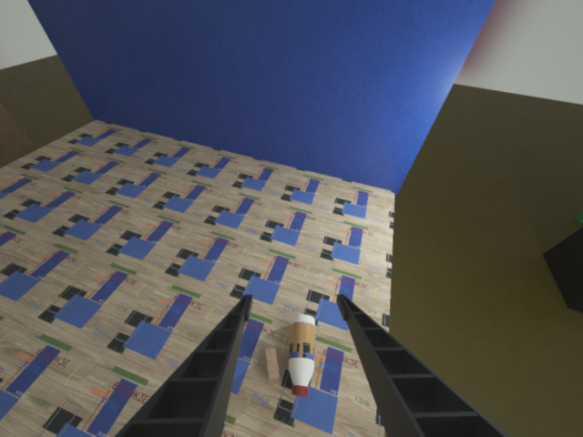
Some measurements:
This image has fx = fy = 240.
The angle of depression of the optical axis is 48°.
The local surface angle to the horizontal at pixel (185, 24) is 90°.
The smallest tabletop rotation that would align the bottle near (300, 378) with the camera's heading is 1°.
